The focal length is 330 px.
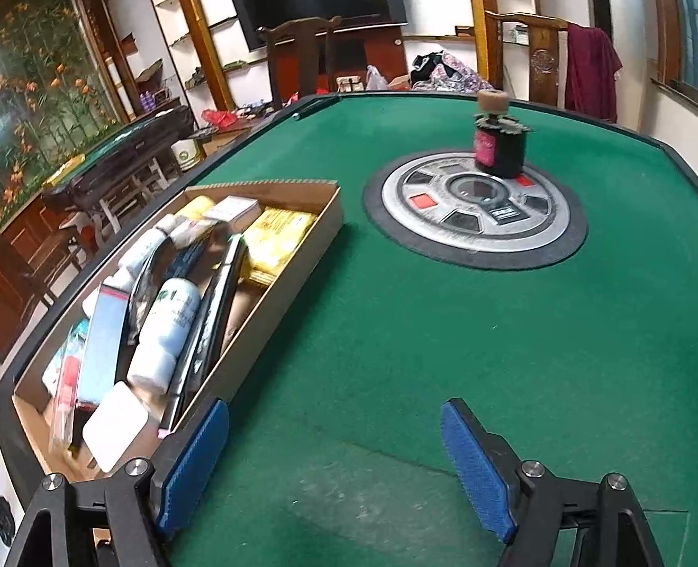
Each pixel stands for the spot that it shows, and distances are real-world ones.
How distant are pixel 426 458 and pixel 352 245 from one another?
0.576 ft

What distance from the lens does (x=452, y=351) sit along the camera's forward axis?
18.4 centimetres

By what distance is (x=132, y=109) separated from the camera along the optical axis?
7.945ft

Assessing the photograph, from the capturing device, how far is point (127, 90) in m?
2.269

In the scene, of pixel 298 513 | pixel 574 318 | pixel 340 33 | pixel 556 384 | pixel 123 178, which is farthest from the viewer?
pixel 340 33

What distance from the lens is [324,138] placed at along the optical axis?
468 mm

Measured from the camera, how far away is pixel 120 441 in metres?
0.137

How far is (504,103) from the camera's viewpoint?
264mm

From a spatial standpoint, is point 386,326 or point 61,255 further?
point 61,255

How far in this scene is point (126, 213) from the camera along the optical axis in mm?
2174

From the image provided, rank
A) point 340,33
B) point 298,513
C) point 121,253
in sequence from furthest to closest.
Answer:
point 340,33, point 121,253, point 298,513

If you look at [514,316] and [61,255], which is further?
[61,255]

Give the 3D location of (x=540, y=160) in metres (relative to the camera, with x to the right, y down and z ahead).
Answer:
(0.243, -0.160, 0.342)

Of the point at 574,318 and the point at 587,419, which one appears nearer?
the point at 587,419

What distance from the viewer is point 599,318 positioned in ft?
0.580

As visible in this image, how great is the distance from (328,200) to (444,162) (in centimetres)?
16.3

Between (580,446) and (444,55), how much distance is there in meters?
1.902

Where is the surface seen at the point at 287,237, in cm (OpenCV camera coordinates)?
(-4.6, -3.4, 24.0)

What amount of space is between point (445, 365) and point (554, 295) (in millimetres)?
100

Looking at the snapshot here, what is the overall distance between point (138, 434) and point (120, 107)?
3511 mm

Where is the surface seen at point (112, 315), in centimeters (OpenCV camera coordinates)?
(-17.3, 2.0, 19.4)

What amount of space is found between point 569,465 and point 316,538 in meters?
0.134

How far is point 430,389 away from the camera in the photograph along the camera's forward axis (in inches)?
6.65
